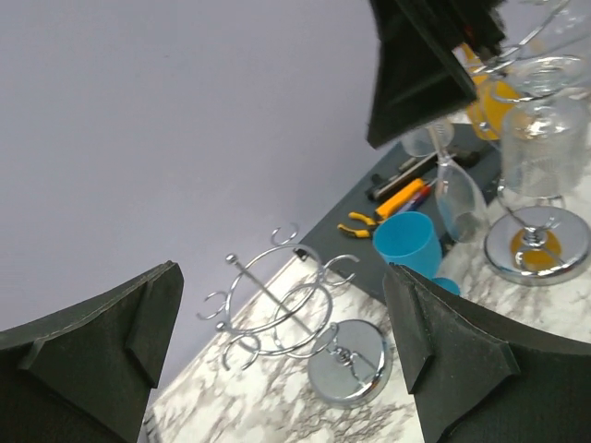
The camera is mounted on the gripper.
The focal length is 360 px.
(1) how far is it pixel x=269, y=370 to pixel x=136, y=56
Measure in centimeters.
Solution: About 60.0 centimeters.
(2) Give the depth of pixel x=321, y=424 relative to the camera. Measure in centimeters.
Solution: 55.3 centimeters.
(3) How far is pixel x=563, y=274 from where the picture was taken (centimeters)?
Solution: About 50.7 centimeters.
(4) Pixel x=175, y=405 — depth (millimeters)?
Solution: Roughly 742 millimeters from the viewpoint.
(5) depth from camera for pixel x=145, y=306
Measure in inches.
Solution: The depth is 4.6 inches.
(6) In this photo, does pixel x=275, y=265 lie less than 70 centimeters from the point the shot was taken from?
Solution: Nope.
